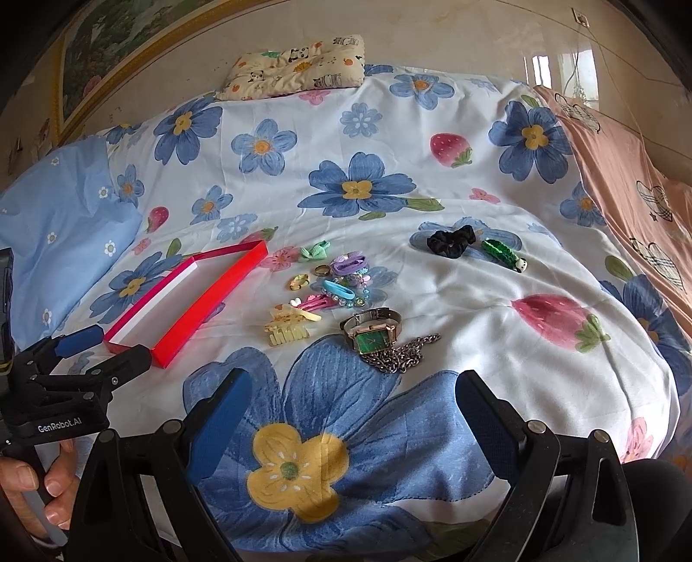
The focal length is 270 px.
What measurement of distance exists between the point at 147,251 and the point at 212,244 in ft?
0.859

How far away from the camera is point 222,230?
0.593 meters

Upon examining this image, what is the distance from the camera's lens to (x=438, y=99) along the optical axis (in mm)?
547

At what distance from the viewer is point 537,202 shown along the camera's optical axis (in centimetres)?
50.3

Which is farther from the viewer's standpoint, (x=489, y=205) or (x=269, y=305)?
(x=489, y=205)

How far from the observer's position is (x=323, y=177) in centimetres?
64.6

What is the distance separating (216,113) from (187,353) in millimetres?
681

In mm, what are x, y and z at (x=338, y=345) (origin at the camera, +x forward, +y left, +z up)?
(246, 11, -48)

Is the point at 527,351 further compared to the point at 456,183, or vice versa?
the point at 456,183

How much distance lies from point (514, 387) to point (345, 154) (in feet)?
2.140

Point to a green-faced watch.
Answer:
[374, 334]

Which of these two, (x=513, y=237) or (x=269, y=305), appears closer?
(x=269, y=305)

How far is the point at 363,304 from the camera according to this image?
298 mm

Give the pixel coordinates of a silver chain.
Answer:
[402, 357]

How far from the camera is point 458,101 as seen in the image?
0.538 metres

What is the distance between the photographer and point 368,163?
63.4cm

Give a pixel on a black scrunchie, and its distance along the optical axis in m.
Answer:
[451,240], 0.371 m

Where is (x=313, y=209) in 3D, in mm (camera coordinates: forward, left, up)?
(585, 85, 196)

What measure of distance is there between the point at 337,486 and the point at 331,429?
0.043 meters

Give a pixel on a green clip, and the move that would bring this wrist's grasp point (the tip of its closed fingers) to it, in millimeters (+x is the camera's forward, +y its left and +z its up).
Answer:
[501, 252], offset (195, -209, 95)

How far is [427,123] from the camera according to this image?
1.895 feet
